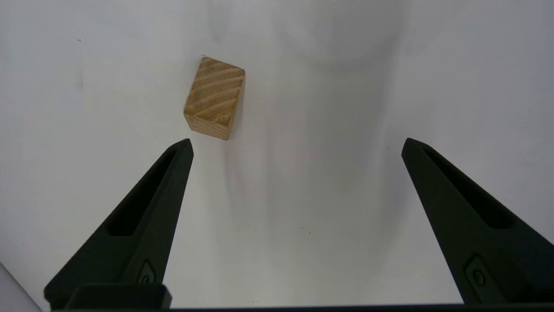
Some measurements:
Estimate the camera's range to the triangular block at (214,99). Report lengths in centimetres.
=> Close to 15.5cm.
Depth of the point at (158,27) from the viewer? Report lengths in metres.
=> Maybe 0.152m.
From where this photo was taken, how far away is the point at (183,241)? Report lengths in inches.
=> Close to 9.8in.
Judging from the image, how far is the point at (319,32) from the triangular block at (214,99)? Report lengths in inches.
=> About 2.6in apart.
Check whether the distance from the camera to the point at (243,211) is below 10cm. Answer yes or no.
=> No
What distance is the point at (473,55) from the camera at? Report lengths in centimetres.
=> The camera is 14.6cm from the point at (473,55).
